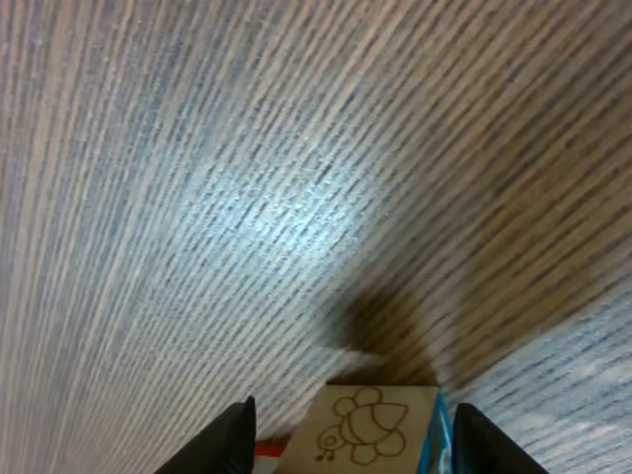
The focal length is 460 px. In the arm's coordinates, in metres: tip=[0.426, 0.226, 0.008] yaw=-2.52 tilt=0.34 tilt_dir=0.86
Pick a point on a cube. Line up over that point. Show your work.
Cube: pixel (365, 463)
Where the gripper would land: (351, 424)
Error right in the image ≈ 0.005 m
Error up in the image ≈ -0.003 m
Image right, in the arm's axes = (cos(yaw), sin(yaw)) = (cos(-2.52), sin(-2.52)) = (-0.813, -0.582)
Image up, in the arm's axes = (-sin(yaw), cos(yaw)) = (0.582, -0.813)
Move = error right × image right + error up × image up = 0.005 × (-0.813, -0.582) + (-0.003) × (0.582, -0.813) = (-0.006, 0.000) m
New position = tip + move = (0.426, 0.226) + (-0.006, 0.000) = (0.420, 0.226) m
Distance to move = √((-0.006)² + 0.000²) = 0.006 m
Lined up to begin with (within 0.02 m)? 0.006 < 0.02, so yes
